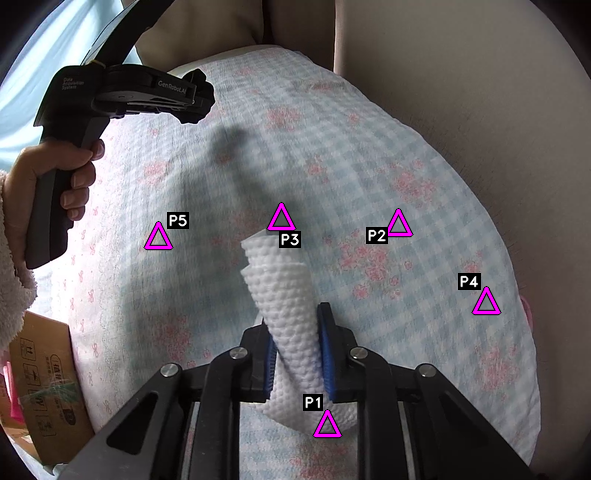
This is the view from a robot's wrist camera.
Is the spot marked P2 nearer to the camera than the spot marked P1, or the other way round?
the spot marked P1
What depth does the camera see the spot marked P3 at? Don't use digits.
eight inches
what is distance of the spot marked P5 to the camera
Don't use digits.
eight inches
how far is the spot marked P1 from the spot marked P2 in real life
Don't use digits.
six inches
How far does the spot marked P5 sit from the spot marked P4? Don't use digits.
thirteen inches
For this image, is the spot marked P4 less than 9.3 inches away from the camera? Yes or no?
yes
